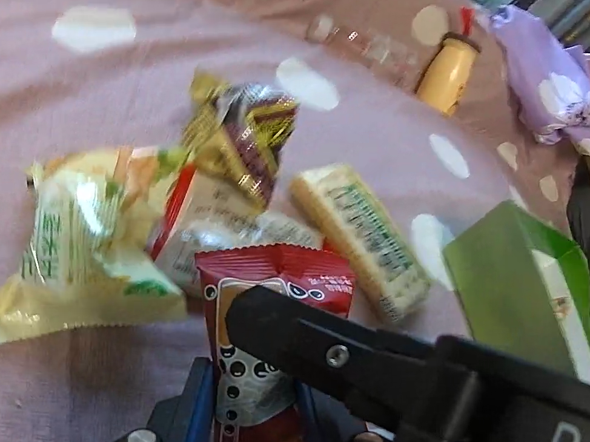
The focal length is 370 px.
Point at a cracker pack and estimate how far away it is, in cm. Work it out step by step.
Location: (360, 239)
Endpoints: (311, 168), (416, 308)
Apparent span = sqrt((416 - 311)^2 + (308 - 168)^2) = 175 px
Actual span ≈ 9.9 cm
Distance from the camera = focal length * actual span / apparent span = 370 * 9.9 / 175 = 20.9 cm
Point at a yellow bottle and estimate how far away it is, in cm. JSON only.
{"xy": [444, 69], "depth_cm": 44.4}
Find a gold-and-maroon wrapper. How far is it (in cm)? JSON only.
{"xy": [245, 136], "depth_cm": 16.1}
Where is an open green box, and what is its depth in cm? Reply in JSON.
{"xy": [523, 287], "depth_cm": 20.0}
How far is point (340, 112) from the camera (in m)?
0.303
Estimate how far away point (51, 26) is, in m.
0.195
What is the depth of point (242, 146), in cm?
16.3
